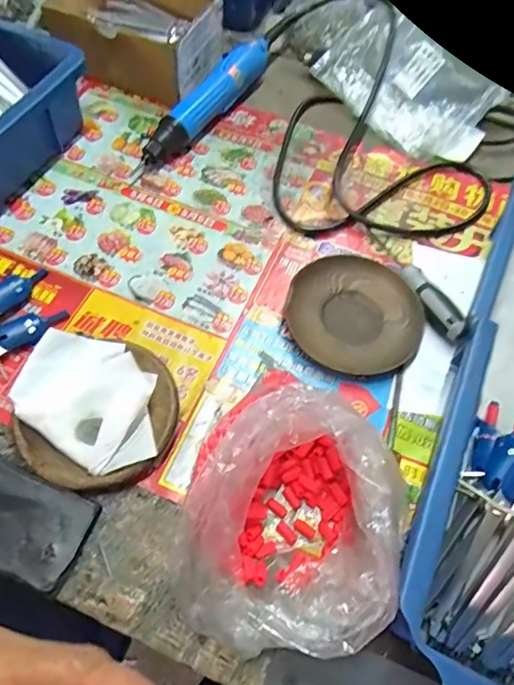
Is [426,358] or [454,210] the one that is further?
[454,210]

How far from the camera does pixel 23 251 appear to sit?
42.7cm

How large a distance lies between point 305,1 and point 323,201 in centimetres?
31.1

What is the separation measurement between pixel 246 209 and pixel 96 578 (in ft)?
1.115

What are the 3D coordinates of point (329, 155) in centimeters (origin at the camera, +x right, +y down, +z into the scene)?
(7.9, -20.3, 50.1)

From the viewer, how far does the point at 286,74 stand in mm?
566

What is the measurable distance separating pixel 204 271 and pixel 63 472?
20.5cm

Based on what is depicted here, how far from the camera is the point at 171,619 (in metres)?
0.293

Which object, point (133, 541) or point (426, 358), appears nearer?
point (133, 541)

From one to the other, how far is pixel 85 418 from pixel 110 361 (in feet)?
0.148

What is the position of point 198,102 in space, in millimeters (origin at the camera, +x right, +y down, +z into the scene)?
(-61, -249, 477)

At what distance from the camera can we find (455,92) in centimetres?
51.0

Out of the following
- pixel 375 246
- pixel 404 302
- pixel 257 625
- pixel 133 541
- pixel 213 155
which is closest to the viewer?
pixel 257 625

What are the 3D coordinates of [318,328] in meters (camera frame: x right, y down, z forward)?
(0.052, -0.012, 0.394)

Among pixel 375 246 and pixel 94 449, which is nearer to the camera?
pixel 94 449

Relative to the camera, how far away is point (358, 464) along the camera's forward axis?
26.9cm

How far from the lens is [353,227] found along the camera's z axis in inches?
17.84

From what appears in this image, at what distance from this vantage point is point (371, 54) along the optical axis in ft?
1.676

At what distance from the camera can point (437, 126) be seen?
19.94 inches

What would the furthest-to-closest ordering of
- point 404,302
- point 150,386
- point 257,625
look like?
point 404,302 → point 150,386 → point 257,625

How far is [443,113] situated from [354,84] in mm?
103

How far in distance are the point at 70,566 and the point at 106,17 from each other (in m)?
0.567

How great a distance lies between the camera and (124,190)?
0.462m
